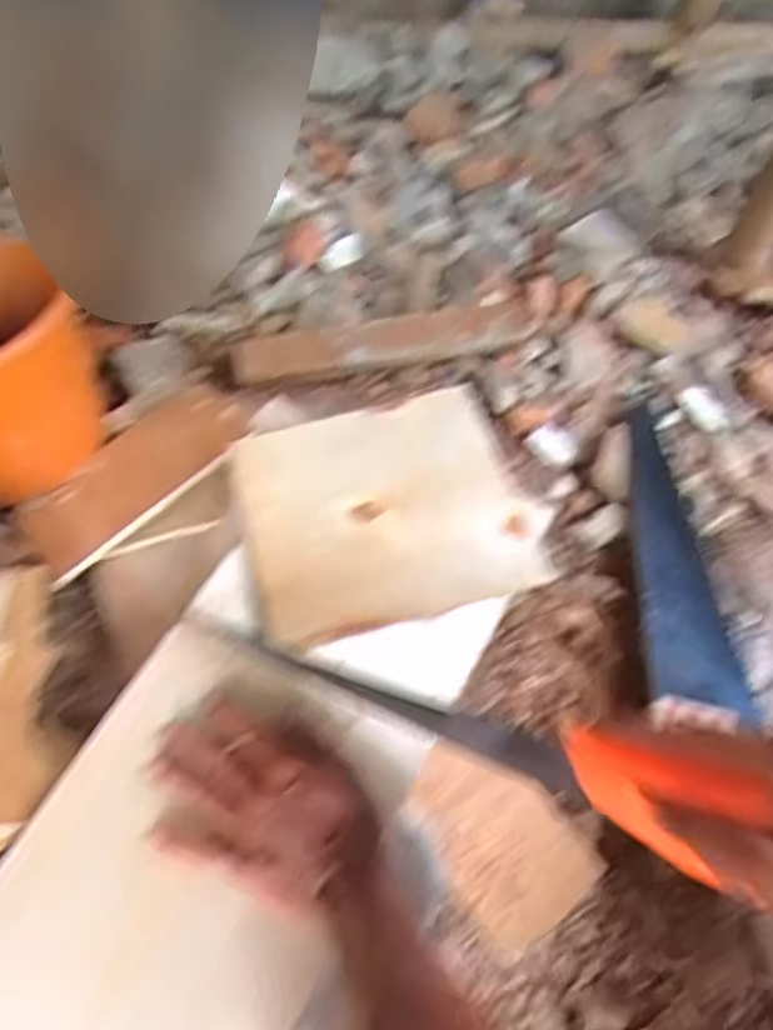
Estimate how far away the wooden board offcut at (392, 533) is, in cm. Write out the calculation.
Edges: (253, 584), (553, 509)
Actual size: about 25.7 cm
Apparent size = sqrt((553 - 253)^2 + (584 - 509)^2) = 309 px
Focal length: about 780 px
Depth = focal length * actual size / apparent size = 780 * 25.7 / 309 = 64.9 cm
